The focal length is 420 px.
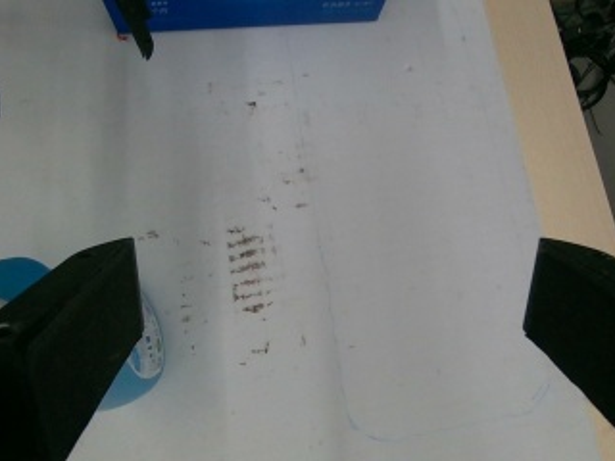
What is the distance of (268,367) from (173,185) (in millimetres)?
169

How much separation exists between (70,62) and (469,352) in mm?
426

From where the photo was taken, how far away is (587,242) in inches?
15.59

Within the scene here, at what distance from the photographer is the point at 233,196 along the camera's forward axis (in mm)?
353

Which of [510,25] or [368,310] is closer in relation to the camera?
[368,310]

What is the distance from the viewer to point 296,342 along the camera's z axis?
33.5cm

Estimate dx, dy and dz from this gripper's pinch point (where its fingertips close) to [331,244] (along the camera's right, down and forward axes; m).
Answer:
(0.015, 0.004, 0.242)

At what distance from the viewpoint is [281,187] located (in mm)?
360

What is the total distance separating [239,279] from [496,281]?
0.727 feet

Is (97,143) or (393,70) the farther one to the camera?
(393,70)

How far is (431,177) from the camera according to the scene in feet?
1.243

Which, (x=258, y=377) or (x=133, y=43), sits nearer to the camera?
(x=258, y=377)

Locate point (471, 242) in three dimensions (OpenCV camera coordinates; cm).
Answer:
(14.4, 1.1, 37.1)

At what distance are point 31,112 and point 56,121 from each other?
0.91 inches

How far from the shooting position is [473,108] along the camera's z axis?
39.9cm

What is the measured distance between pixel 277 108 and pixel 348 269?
6.19 inches

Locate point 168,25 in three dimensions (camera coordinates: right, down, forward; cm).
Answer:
(-12.5, -18.4, 37.0)

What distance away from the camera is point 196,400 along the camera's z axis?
1.040 ft

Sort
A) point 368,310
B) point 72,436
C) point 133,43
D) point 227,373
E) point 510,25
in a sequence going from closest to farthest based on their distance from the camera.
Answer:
point 72,436 < point 227,373 < point 368,310 < point 133,43 < point 510,25

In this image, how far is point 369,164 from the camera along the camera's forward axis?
0.374 metres

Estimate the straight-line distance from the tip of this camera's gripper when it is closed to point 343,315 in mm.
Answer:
241

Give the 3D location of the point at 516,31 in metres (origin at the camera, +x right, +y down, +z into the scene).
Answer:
(0.215, -0.205, 0.434)

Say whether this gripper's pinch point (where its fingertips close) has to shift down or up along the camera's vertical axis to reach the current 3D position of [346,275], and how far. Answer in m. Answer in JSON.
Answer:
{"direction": "down", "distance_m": 0.029}

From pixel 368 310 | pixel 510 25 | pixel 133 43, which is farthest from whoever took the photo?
pixel 510 25

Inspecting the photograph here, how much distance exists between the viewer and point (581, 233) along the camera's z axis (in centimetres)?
39.7

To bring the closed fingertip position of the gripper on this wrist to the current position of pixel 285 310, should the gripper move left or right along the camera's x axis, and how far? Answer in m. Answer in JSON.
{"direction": "left", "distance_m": 0.024}

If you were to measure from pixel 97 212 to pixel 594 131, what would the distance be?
142.7 centimetres
